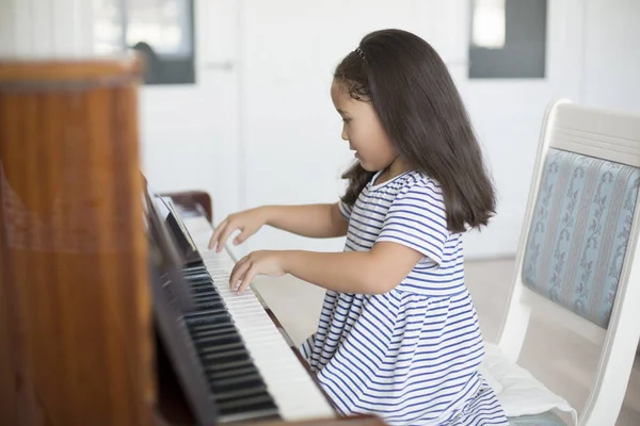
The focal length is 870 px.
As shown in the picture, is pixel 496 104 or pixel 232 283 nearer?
pixel 232 283

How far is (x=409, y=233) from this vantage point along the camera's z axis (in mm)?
1306

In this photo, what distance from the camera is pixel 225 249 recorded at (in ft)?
5.55

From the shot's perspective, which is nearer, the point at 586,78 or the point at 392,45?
the point at 392,45

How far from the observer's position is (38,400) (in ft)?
2.45

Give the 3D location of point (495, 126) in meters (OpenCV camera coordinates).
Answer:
(0.85, -0.42, 4.21)

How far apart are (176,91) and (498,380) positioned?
101 inches

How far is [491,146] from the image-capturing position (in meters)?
4.24

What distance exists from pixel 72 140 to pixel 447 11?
3556 mm

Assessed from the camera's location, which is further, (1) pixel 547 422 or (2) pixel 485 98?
(2) pixel 485 98

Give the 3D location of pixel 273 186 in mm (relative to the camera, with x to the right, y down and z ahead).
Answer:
(-211, -119, 3965)

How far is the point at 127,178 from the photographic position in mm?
679

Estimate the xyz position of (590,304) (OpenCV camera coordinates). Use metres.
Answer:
(0.46, 0.16, 1.50)

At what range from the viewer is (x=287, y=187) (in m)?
3.99

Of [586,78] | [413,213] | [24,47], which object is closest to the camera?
[413,213]

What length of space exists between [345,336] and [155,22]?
2.60 m

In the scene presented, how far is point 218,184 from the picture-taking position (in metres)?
3.90

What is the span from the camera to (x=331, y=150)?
401 centimetres

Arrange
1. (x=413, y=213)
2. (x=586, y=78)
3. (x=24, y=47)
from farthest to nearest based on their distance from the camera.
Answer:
(x=586, y=78) > (x=24, y=47) > (x=413, y=213)

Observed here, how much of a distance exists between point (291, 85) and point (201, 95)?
1.34ft

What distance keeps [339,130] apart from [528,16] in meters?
1.08

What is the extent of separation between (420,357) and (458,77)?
2912mm

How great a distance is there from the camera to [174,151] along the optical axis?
3.83 m
